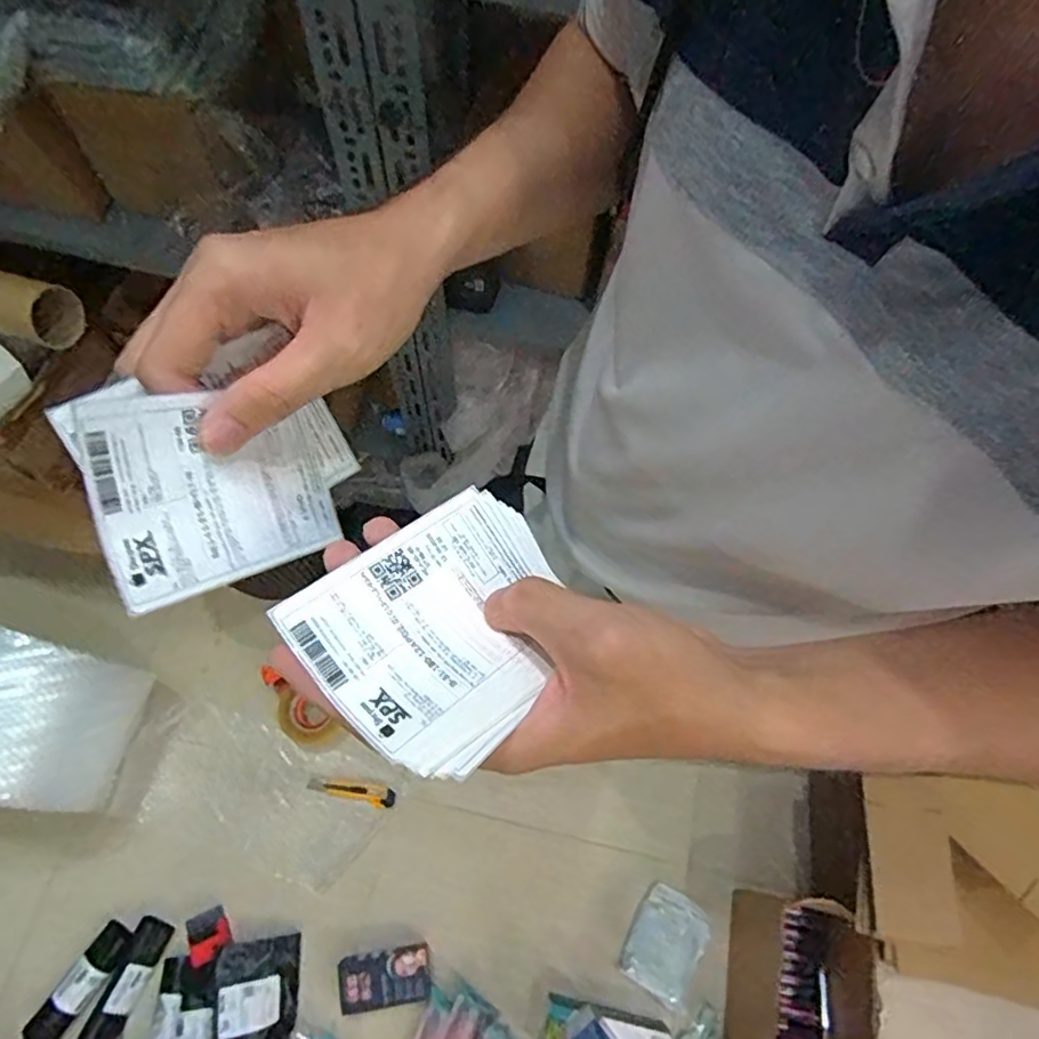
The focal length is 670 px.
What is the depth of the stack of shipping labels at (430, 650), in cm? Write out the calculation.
Edge pixels: (337, 712), (557, 578)
Physical size across the line of sight ≈ 10.4 cm
Apparent size = √((557 − 337)² + (712 − 578)²) = 258 px
Depth = focal length × physical size / apparent size = 670 × 10.4 / 258 = 27.0 cm
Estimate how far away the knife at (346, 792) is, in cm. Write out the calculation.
Edge pixels: (310, 780), (395, 802)
Physical size across the line of sight ≈ 18.5 cm
Apparent size = √((395 − 310)² + (802 − 780)²) = 88 px
Depth = focal length × physical size / apparent size = 670 × 18.5 / 88 = 140.9 cm
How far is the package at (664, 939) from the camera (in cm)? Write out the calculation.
Edge pixels: (686, 895), (648, 993)
Physical size across the line of sight ≈ 20.2 cm
Apparent size = √((686 − 648)² + (993 − 895)²) = 105 px
Depth = focal length × physical size / apparent size = 670 × 20.2 / 105 = 128.9 cm
